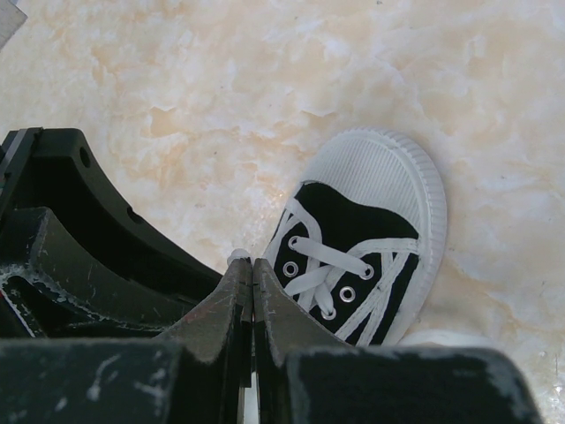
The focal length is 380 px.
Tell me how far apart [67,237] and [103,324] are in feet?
0.093

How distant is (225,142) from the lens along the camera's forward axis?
0.312 m

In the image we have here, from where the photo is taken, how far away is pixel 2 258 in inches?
3.46

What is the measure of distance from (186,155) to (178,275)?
0.181m

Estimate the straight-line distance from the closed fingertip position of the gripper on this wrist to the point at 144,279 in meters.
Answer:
0.052

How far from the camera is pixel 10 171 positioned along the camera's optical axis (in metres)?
0.110

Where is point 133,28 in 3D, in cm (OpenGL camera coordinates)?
(-15.1, 18.5, -37.7)

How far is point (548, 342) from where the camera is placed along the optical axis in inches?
8.27

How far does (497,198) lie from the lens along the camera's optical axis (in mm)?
230

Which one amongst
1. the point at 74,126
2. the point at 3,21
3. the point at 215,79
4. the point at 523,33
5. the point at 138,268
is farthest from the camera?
the point at 74,126

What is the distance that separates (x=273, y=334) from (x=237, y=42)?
299mm

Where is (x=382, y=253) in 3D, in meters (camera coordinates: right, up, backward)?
(0.054, -0.023, -0.208)

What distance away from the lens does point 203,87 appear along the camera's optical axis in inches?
12.99

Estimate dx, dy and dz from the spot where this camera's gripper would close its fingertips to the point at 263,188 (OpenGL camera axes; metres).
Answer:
(-0.003, 0.039, -0.144)

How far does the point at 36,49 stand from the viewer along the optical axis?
441 millimetres

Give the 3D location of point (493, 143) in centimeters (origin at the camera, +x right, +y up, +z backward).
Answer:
(12.6, 4.1, -23.5)

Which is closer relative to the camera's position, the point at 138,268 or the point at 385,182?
the point at 138,268

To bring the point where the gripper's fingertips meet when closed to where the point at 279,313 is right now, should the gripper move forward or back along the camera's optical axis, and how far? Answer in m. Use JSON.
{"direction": "back", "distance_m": 0.057}

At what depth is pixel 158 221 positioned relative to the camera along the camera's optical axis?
0.328 meters

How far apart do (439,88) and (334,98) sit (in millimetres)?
70

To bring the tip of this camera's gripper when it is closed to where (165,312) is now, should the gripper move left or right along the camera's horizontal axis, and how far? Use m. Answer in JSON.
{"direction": "left", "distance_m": 0.033}

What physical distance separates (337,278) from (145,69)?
0.281 meters

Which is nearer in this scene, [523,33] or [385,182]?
[385,182]

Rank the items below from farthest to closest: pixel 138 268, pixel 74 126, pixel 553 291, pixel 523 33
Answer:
pixel 74 126
pixel 523 33
pixel 553 291
pixel 138 268

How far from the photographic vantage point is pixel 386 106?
0.867 ft

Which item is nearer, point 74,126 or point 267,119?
point 267,119

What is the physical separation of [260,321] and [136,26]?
386 millimetres
